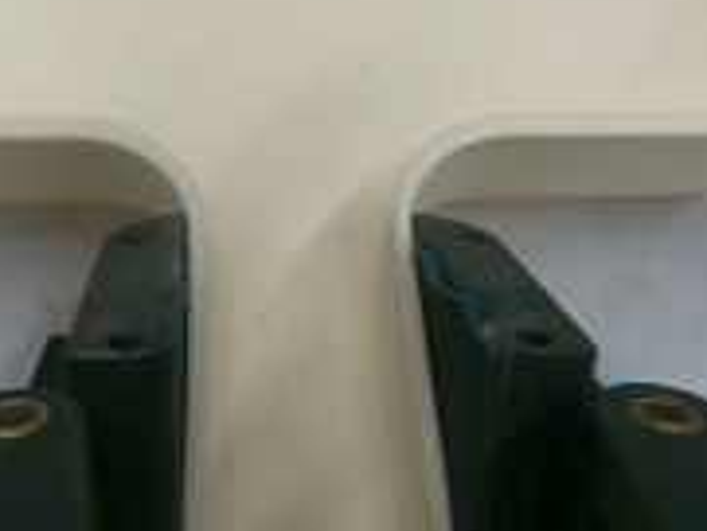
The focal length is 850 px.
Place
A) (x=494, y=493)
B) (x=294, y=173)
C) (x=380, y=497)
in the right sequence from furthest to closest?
1. (x=294, y=173)
2. (x=380, y=497)
3. (x=494, y=493)

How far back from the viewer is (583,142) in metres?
0.105

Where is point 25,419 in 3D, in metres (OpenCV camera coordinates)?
(-0.027, 0.013, 0.066)

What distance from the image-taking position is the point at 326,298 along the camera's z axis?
0.109 meters

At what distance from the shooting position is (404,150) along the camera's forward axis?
0.122 metres

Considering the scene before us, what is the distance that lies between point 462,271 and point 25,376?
65mm

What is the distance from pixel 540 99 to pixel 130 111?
5.9 centimetres

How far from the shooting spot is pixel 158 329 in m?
0.073

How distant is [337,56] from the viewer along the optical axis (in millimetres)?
129

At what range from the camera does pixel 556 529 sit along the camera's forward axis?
77 millimetres

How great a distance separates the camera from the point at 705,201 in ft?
0.463

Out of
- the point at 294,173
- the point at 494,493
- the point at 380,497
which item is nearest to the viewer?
the point at 494,493

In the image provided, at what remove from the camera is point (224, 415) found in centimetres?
10.2

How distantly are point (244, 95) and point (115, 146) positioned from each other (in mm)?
33

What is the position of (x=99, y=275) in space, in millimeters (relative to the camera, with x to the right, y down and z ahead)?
(-26, 1, 83)

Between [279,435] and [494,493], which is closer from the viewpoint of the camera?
[494,493]

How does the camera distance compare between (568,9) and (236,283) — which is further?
(568,9)

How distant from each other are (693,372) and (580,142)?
46 mm

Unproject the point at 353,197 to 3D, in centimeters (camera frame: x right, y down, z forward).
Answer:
(0.0, -0.9, 11.7)

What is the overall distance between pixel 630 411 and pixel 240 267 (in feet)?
0.179

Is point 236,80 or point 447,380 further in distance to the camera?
point 236,80

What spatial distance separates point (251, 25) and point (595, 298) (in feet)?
0.216

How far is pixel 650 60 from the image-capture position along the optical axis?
13.4 centimetres
